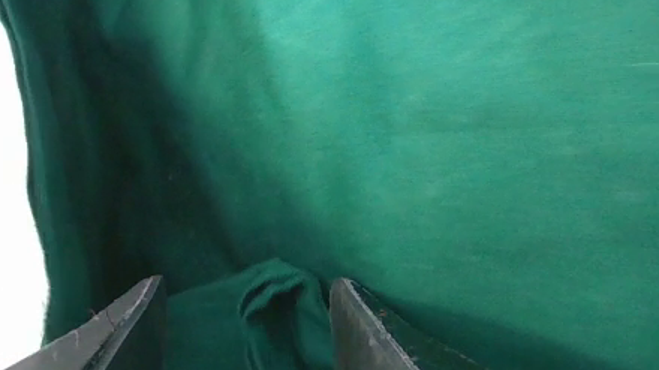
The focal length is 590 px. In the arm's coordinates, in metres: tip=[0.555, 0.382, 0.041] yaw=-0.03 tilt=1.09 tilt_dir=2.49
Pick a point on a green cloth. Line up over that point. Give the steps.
Green cloth: at (420, 74)
Going straight down, the gripper lands at: (308, 271)
Gap right in the picture ~ 0.033 m
Gap up in the picture ~ 0.055 m
Picture right, in the arm's axes = (cos(yaw), sin(yaw)) = (cos(-0.03), sin(-0.03)) = (1.000, -0.030)
Picture up, in the arm's axes = (-sin(yaw), cos(yaw)) = (0.030, 1.000)
Move = gap right * picture right + gap up * picture up = 0.033 * (1.000, -0.030) + 0.055 * (0.030, 1.000) = (0.035, 0.054) m
Target = tip + move = (0.555, 0.382) + (0.035, 0.054) = (0.590, 0.436) m
Length of the move = sqrt(0.035**2 + 0.054**2) = 0.064 m
Lined up to begin with (within 0.02 m)? 0.064 >= 0.02, so no
